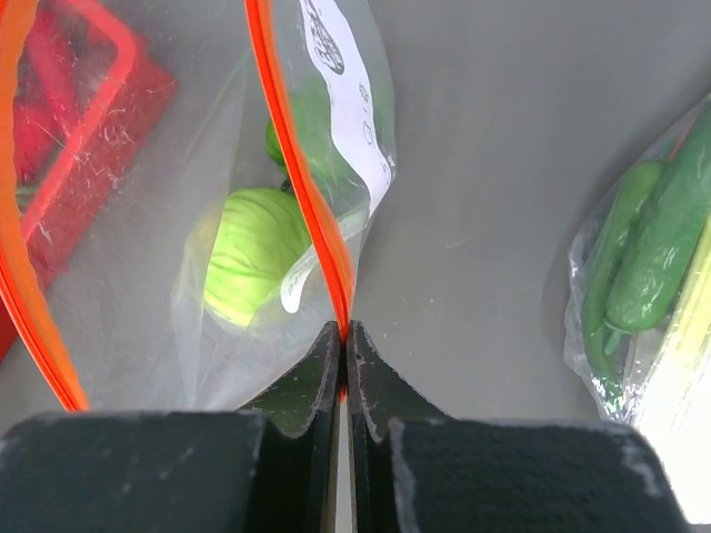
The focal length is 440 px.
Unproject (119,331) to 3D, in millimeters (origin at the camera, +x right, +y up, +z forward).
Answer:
(-225, -58, 411)

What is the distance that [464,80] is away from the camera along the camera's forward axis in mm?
323

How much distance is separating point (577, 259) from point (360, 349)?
25.2 centimetres

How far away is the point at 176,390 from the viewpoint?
1.308 ft

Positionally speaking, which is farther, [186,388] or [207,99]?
[186,388]

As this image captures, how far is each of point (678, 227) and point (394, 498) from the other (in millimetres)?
292

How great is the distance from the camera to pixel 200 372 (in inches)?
15.16

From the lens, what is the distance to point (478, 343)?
0.339m

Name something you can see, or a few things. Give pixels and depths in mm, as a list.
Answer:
- pale green cabbage [250,253]: 280 mm

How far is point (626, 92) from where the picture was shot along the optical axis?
11.81 inches

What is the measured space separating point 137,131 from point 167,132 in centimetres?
2.6

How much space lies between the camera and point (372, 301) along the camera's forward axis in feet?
1.163

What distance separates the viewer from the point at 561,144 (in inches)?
12.30

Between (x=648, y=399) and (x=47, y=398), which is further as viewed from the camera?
(x=47, y=398)

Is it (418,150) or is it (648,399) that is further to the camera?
(418,150)

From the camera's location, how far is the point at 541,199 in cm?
31.9

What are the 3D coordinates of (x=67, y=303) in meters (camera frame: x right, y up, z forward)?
(-0.282, -0.033, 0.421)

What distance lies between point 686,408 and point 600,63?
0.231 metres
